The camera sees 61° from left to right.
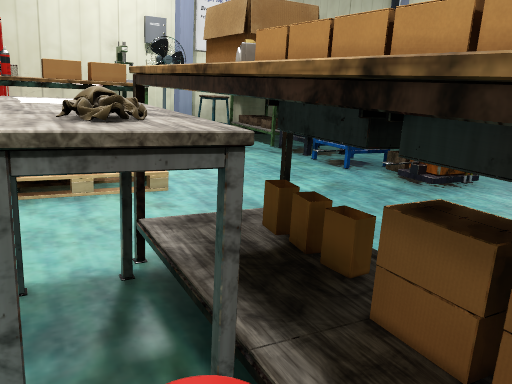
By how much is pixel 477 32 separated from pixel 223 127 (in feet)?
1.52

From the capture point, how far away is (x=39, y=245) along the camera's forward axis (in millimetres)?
2099

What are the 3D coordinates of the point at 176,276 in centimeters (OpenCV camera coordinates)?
(-26.3, 28.0, 145.0)

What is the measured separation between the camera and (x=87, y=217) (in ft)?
8.38

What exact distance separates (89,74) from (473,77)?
3990 millimetres

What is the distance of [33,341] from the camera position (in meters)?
1.35

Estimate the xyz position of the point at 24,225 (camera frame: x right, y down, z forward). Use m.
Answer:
(-1.247, 0.180, 2.360)

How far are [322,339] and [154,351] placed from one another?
1.810 feet

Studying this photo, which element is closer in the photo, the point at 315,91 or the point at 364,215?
the point at 315,91

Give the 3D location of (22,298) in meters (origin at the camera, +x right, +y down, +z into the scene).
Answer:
(-0.852, 0.389, 1.600)

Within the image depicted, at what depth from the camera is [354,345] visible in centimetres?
105.8

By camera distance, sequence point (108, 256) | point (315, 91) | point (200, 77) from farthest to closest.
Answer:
point (108, 256) → point (200, 77) → point (315, 91)

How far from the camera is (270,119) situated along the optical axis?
21.244 feet

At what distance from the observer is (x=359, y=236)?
141.2cm

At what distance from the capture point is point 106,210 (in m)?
2.71

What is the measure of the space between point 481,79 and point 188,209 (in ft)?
8.15

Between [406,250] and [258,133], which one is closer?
[406,250]

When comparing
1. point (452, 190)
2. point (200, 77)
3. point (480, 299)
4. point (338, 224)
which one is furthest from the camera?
point (452, 190)

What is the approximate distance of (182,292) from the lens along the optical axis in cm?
171.5

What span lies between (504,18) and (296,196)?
3.932ft

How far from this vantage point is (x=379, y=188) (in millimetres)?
3778

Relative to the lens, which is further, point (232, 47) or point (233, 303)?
point (232, 47)

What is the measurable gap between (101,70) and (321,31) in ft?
11.43
